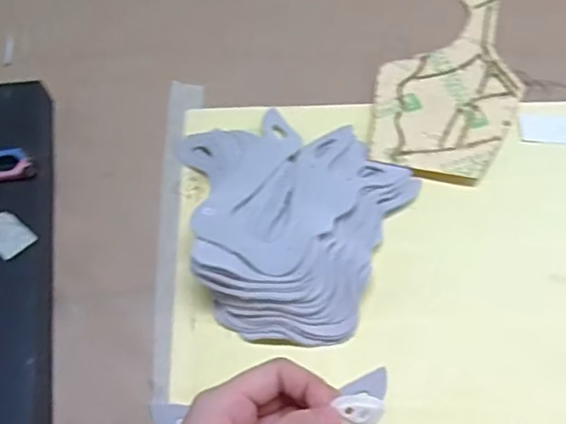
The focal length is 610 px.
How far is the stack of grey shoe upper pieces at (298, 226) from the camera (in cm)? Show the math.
Edge pixels: (200, 203), (411, 202)
Actual span ≈ 13.0 cm
Span in pixels = √((411 − 200)² + (203 − 202)²) = 211 px
Depth = focal length × actual span / span in pixels = 610 × 13.0 / 211 = 37.6 cm
